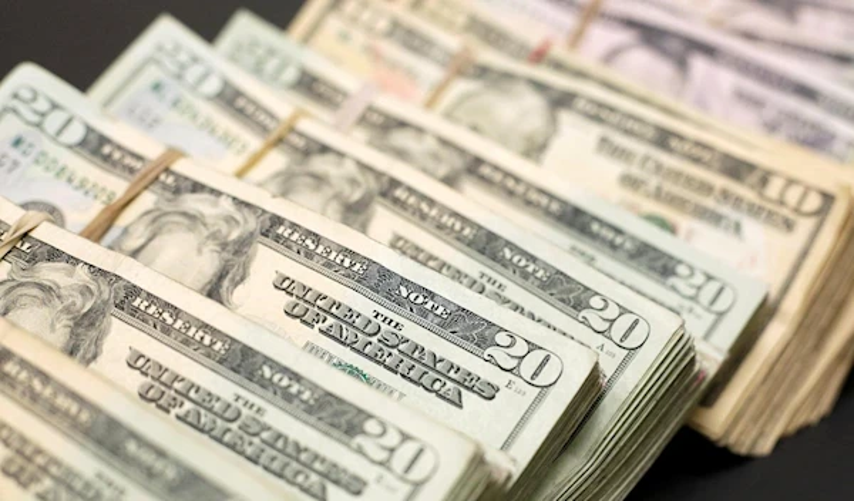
Looking at this picture, how long is the paper currency seen at x=515, y=191? Answer in inches. A rough figure will do. I'd guess 6 inches.
